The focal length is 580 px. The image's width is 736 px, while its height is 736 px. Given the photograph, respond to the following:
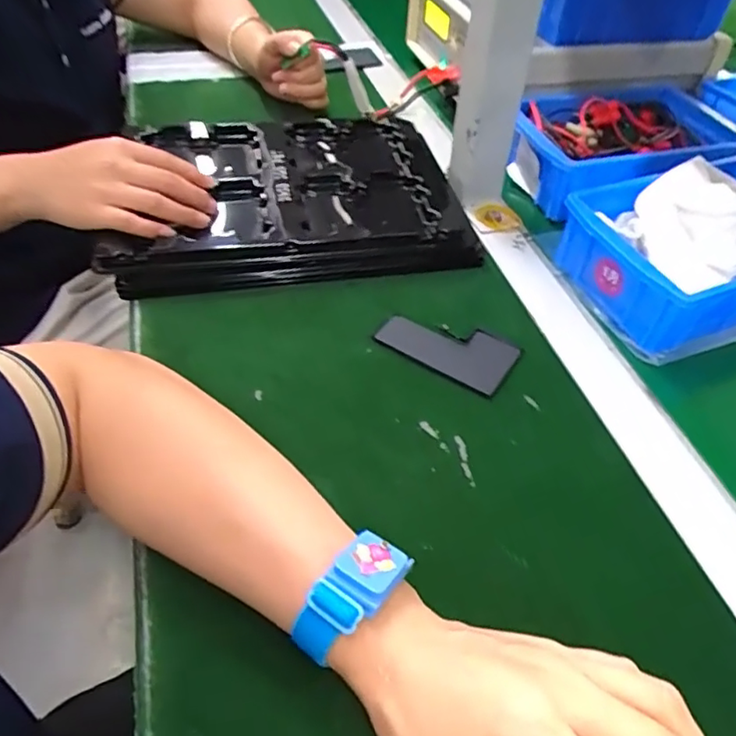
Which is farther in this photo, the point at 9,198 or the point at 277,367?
the point at 9,198

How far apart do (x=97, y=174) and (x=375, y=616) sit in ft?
1.264

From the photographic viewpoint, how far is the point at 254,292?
455mm

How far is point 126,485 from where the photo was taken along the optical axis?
0.288 metres

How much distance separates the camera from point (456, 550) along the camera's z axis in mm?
324

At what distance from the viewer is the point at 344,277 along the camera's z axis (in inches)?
18.50

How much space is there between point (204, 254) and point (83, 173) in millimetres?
116

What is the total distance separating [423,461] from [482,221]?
0.261 metres

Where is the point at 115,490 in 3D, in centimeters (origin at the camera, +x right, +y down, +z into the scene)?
(-12.5, 6.1, 29.0)

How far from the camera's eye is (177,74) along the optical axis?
2.493 ft

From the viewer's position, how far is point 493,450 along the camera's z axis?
373 mm

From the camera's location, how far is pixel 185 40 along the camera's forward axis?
2.688 feet

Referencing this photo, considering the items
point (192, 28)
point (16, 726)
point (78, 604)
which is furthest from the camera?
point (78, 604)

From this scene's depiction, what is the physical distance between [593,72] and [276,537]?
0.540 metres

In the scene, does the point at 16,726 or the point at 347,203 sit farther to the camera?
the point at 347,203

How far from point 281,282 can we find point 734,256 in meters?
0.344

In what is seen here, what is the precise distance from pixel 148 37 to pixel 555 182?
25.64 inches

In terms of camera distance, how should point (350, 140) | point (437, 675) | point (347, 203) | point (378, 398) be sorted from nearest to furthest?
point (437, 675) → point (378, 398) → point (347, 203) → point (350, 140)

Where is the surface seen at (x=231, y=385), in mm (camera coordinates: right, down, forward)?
(-93, 12, 398)

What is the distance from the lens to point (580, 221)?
44.4cm

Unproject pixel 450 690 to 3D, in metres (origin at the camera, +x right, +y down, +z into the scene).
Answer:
(0.031, 0.120, 0.218)

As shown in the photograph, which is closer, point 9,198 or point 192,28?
point 9,198

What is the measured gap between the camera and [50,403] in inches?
10.98
